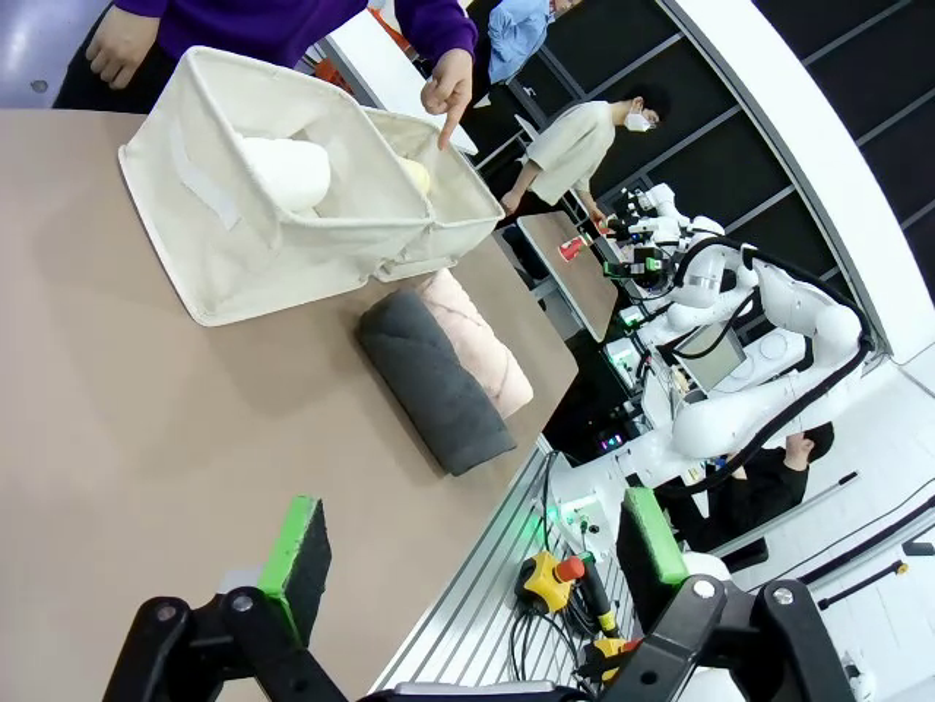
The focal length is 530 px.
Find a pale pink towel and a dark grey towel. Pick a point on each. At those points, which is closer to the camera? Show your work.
Pale pink towel: at (485, 357), depth ≈ 69.1 cm
Dark grey towel: at (456, 417), depth ≈ 55.2 cm
Compare the depths: 55.2 < 69.1
Closer: dark grey towel
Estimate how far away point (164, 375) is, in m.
0.36
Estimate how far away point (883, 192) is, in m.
3.13
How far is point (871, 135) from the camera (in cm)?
306.7
